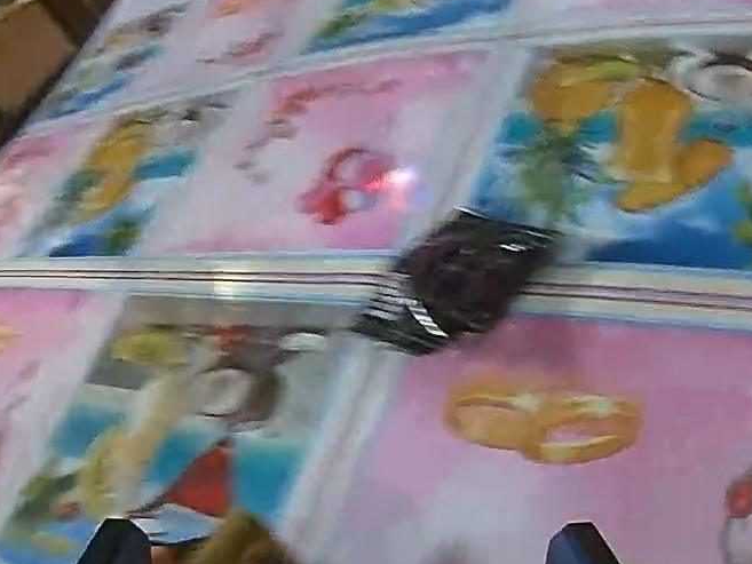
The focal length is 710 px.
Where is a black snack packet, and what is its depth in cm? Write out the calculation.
Location: (453, 286)
Edges: (412, 248), (502, 319)
Apparent size = √((502 - 412)² + (319 - 248)²) = 115 px
Real size ≈ 3.4 cm
Distance from the camera = focal length · real size / apparent size = 710 · 3.4 / 115 = 21.0 cm
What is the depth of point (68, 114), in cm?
50.1
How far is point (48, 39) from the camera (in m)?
1.399
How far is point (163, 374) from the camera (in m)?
0.258
